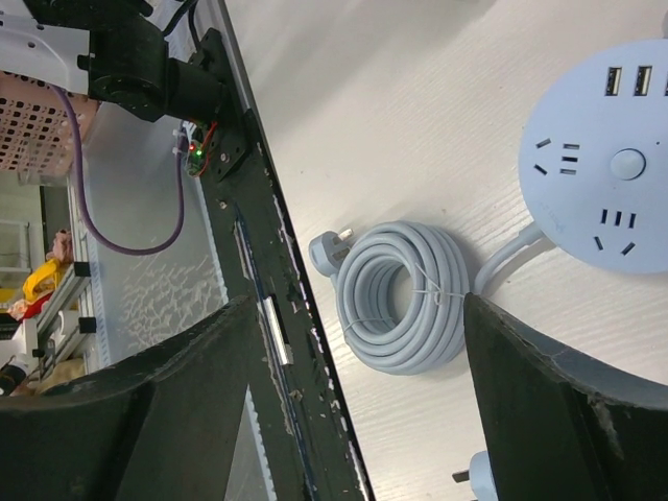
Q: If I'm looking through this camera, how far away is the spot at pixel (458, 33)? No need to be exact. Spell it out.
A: thirty-two centimetres
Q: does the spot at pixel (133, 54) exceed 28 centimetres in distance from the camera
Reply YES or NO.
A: YES
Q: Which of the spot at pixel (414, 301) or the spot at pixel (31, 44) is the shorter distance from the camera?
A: the spot at pixel (414, 301)
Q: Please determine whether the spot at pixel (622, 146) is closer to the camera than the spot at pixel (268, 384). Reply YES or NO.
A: YES
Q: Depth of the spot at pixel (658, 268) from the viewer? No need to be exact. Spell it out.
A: twenty centimetres
